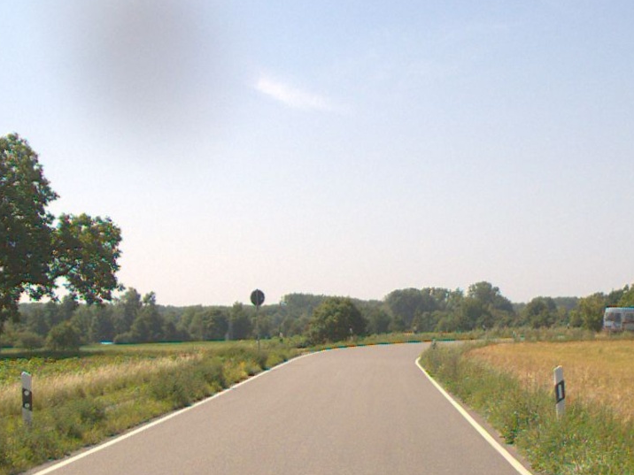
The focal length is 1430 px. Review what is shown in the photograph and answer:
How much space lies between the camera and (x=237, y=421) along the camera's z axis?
24.2 m

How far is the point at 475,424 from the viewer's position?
2352cm

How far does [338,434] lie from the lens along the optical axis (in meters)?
21.2

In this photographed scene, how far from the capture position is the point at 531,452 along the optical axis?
17128 millimetres

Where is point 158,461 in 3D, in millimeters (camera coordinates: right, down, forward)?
(-1917, 2583, 17303)

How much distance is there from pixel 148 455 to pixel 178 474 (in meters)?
2.41

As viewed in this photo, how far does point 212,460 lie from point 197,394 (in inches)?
562

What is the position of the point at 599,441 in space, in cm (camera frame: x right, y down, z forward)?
(293, 202, 1464)

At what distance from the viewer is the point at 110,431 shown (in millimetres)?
21363

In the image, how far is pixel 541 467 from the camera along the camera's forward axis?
15860mm

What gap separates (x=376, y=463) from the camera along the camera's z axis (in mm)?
16656

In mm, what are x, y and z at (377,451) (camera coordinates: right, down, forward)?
(784, 2652, 18435)

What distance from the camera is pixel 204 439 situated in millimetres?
20260

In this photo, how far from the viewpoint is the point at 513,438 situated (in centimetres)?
1989

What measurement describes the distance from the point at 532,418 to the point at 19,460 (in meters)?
6.99
